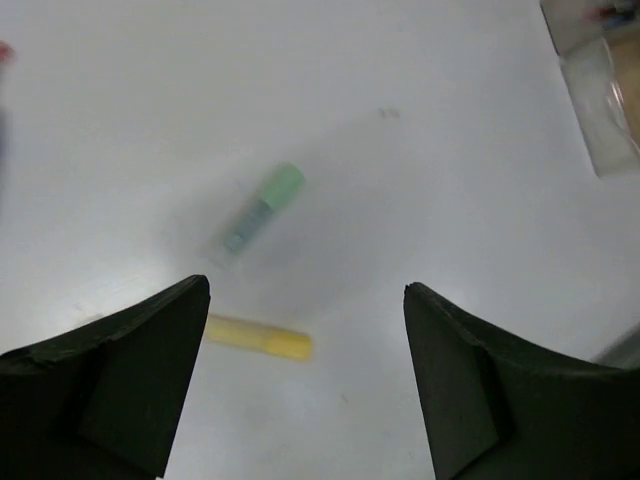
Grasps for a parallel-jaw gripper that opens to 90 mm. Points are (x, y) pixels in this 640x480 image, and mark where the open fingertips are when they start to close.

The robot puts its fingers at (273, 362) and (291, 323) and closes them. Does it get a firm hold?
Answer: Yes

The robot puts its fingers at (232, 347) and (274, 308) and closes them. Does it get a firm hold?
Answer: No

